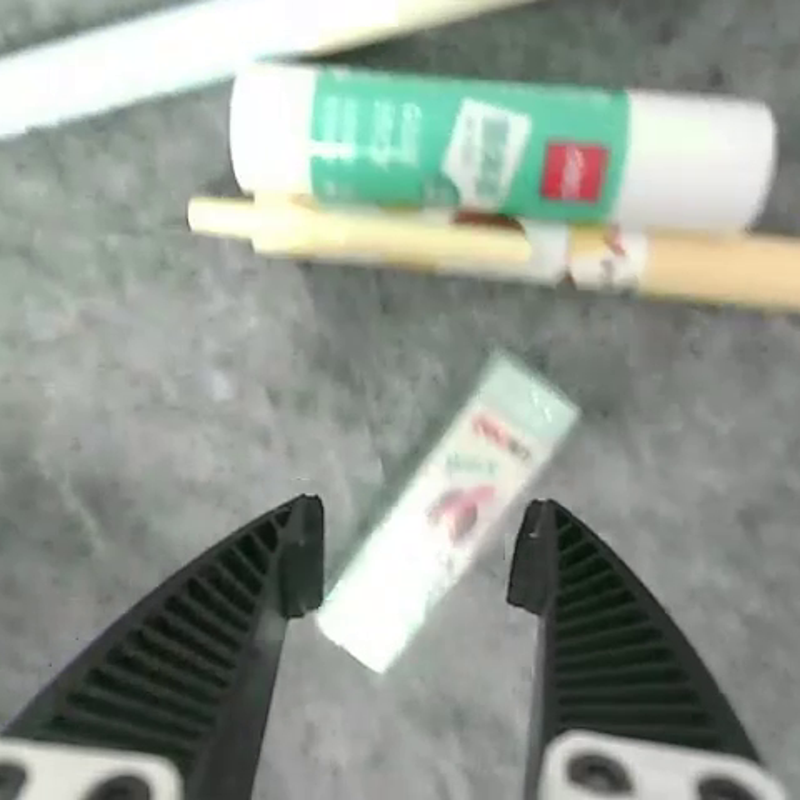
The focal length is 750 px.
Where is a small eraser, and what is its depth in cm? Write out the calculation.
Position in the image: (505, 434)
Edge pixels: (400, 484), (484, 544)
Size in the image = √((484 - 400)² + (544 - 484)²) = 103 px
Physical size ≈ 1.9 cm
Depth = focal length · physical size / size in the image = 750 · 1.9 / 103 = 13.8 cm
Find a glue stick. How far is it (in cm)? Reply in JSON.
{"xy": [505, 150], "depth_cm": 12.1}
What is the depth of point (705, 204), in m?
0.122
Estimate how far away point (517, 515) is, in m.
0.145
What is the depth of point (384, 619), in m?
0.141
